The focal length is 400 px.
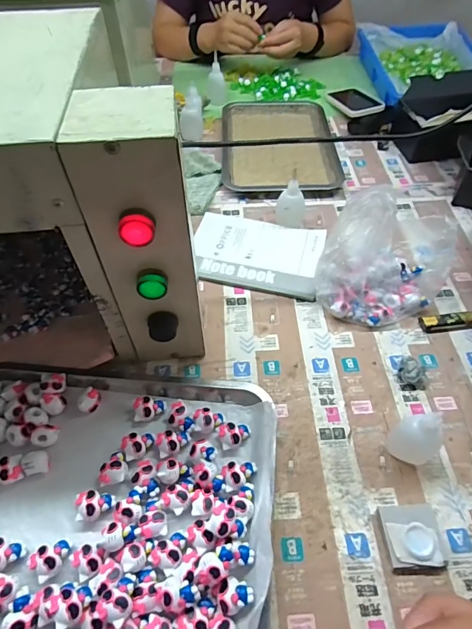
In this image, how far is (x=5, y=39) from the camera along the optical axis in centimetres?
36.6

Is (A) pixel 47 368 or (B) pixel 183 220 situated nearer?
(B) pixel 183 220

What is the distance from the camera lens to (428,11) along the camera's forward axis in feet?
5.458

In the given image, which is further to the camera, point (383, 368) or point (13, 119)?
point (383, 368)

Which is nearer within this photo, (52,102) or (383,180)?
(52,102)

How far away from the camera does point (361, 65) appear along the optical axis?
3.067 feet

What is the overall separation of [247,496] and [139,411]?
14.1 centimetres

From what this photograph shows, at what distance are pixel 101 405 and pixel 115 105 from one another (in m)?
0.303

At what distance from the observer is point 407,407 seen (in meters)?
0.446

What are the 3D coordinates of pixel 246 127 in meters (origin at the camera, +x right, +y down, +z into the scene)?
(0.021, -0.379, 0.801)

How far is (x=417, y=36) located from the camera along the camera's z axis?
0.925 meters

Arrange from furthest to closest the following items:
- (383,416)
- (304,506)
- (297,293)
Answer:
1. (297,293)
2. (383,416)
3. (304,506)

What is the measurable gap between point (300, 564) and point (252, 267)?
362mm

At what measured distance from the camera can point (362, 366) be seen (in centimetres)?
48.1

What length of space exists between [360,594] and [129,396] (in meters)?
0.294

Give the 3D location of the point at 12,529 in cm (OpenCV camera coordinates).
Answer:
(-20.8, 20.0, 36.9)

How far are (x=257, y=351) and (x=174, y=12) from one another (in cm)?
91.9

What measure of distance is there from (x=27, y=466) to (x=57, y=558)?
0.308ft

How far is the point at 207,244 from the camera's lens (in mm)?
592

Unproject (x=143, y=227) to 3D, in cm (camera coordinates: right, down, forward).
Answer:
(-7.3, -6.8, 31.0)

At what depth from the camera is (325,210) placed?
65.1 cm

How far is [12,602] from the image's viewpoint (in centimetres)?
31.8

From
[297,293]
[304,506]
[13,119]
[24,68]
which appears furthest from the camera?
[297,293]
